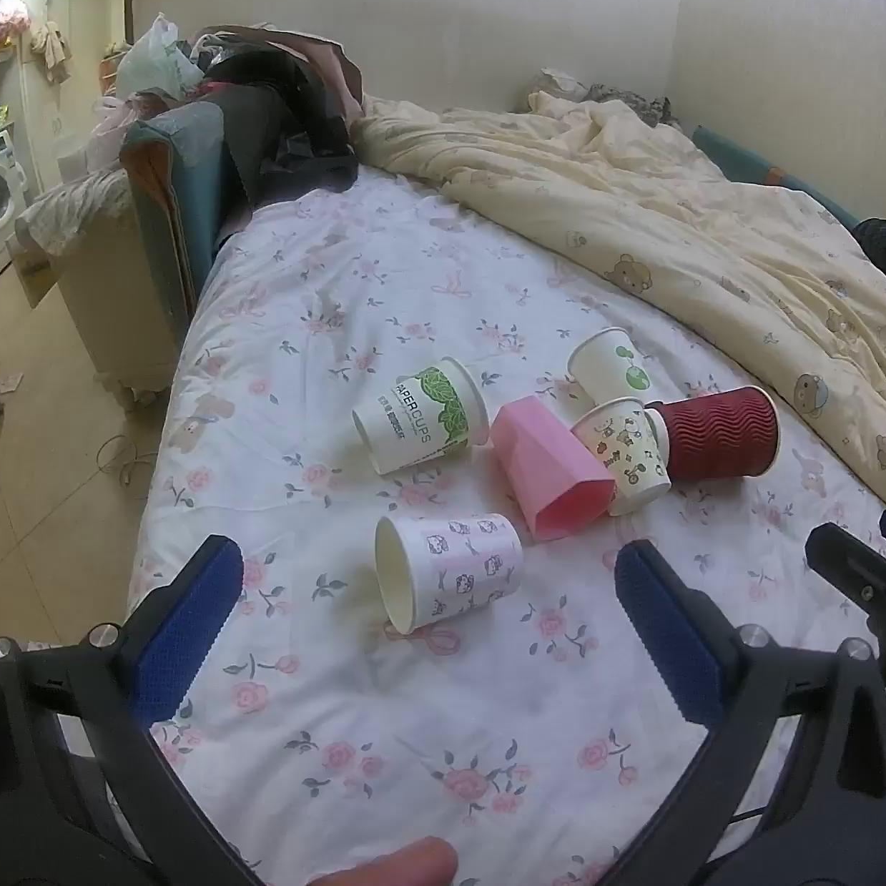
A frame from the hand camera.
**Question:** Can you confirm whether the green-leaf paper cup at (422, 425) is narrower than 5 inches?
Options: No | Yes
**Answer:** Yes

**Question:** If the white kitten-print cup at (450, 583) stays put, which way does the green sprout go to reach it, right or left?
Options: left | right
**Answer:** left

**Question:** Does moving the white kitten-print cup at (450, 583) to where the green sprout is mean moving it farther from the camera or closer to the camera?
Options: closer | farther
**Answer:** farther

